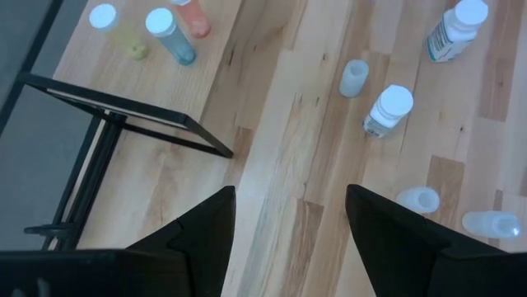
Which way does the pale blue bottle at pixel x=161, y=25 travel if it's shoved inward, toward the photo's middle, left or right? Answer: Right
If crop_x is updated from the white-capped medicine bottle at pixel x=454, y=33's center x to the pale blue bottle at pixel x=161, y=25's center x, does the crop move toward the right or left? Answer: Left
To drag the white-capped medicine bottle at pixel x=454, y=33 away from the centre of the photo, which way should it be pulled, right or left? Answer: Right
